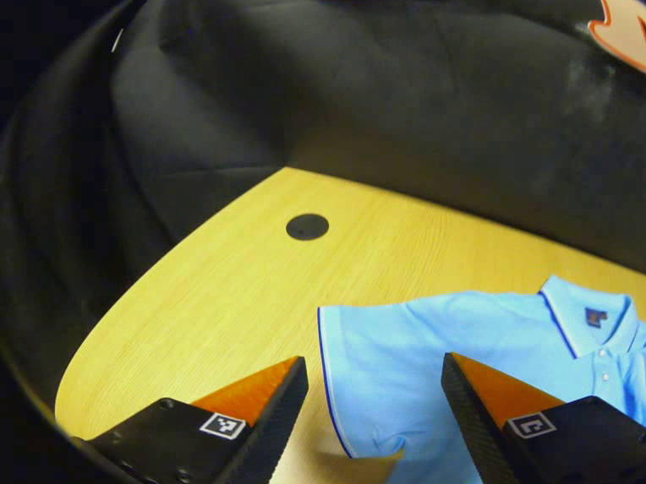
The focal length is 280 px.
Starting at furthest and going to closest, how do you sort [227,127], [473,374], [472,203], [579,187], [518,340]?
1. [227,127]
2. [472,203]
3. [579,187]
4. [518,340]
5. [473,374]

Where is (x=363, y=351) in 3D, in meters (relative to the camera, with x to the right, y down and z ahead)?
(0.029, 0.102, 0.202)

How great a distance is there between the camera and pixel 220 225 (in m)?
0.35

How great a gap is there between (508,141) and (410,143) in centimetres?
12.0

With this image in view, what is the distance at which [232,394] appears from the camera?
10.0 cm

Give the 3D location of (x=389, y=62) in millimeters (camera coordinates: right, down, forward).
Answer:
(59, -226, 228)

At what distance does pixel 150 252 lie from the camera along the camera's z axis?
63.1 cm

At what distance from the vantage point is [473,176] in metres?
0.29

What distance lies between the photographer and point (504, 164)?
252 millimetres

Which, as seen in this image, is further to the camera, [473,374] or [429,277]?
[429,277]

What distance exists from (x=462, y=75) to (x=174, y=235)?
0.67m

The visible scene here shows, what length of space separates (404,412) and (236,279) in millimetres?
213

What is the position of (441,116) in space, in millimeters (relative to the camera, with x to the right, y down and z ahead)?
(125, -163, 251)

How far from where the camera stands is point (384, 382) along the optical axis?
179 mm

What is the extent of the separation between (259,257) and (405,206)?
0.681 ft

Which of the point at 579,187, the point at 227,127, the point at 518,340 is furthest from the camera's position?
the point at 227,127

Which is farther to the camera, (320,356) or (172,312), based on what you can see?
(172,312)

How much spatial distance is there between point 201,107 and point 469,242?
0.48 metres

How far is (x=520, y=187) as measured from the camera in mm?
261

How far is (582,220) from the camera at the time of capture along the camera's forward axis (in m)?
0.23

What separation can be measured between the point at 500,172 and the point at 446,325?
21.6 cm

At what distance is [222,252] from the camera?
0.31 meters
